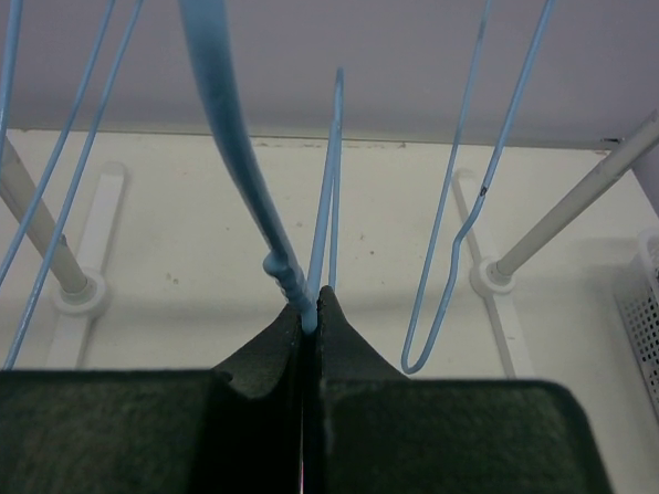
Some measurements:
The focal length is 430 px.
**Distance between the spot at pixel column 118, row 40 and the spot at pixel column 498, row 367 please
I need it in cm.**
63.9 centimetres.

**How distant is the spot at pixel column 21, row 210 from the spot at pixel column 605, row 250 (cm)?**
75.5 centimetres.

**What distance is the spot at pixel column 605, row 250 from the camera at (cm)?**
67.0 centimetres.

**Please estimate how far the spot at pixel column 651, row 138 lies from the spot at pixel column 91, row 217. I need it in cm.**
59.6 centimetres.

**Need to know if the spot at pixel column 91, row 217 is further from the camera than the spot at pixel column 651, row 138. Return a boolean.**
True

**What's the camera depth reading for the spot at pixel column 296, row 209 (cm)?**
61.1 centimetres.

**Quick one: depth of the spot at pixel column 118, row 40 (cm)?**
54.8 centimetres.

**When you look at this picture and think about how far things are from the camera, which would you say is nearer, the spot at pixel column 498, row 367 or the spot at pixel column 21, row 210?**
The spot at pixel column 21, row 210.

